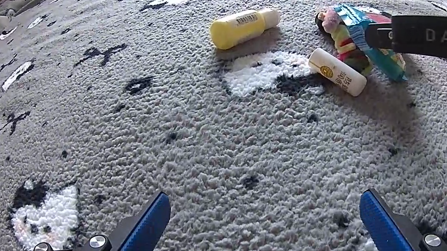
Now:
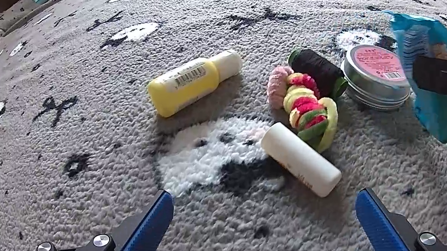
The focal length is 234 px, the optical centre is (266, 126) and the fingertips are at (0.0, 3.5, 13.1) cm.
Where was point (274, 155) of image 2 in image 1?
[319, 66]
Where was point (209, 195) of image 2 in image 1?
[270, 95]
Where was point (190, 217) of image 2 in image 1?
[256, 108]
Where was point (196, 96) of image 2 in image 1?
[250, 34]
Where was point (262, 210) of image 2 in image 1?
[310, 105]
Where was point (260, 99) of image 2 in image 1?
[296, 42]
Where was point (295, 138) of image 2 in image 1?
[333, 57]
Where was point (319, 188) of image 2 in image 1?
[352, 89]
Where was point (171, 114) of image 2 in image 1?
[230, 46]
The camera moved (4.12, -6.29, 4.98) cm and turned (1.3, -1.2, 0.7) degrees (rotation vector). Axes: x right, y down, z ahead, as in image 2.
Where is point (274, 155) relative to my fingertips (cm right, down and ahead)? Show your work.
Match in image 1: (319, 66)
Lens distortion: small
Without the rotation = (319, 66) rotated by (-1.3, 1.2, -0.7) degrees = (323, 71)
Shift in y = 71 − 155 = -84 px
Pixels from centre = 71 − 126 = -55 px
Depth = (focal length × move down − pixels from centre × move ahead) / shift = (234 × (-6.29) − (-55) × 4.98) / (-84) = (-1471.86 − (-273.9)) / (-84) = -1197.96 / (-84) = 14.3 cm
Right of the camera = (x − centre x) × depth / focal length = (274 − 266) × 14.3 / 234 = 0.5 cm
Down from the camera = (y − centre y) × depth / focal length = (155 − 126) × 14.3 / 234 = 1.8 cm
Offset = (right, down, depth) − fingertips = (0.5, 1.8, 14.3) − (0.0, 3.5, 13.1) = (0.5, -1.7, 1.2) cm
Is that point where the fingertips would close? no
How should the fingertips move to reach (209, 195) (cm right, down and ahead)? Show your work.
Match in image 1: (270, 95)
Lens distortion: small
Without the rotation = (270, 95) rotated by (-1.3, 1.2, -0.7) degrees = (275, 100)
Shift in y = 100 − 195 = -95 px
Pixels from centre = 100 − 126 = -26 px
Depth = (focal length × move down − pixels from centre × move ahead) / shift = (234 × (-6.29) − (-26) × 4.98) / (-95) = (-1471.86 − (-129.48)) / (-95) = -1342.38 / (-95) = 14.1 cm
Right of the camera ≈ -3.6 cm
Down from the camera ≈ 4.4 cm
Offset = (right, down, depth) − fingertips = (-3.6, 4.4, 14.1) − (0.0, 3.5, 13.1) = (-3.6, 0.9, 1.0) cm
Is that point where the fingertips would close? maybe
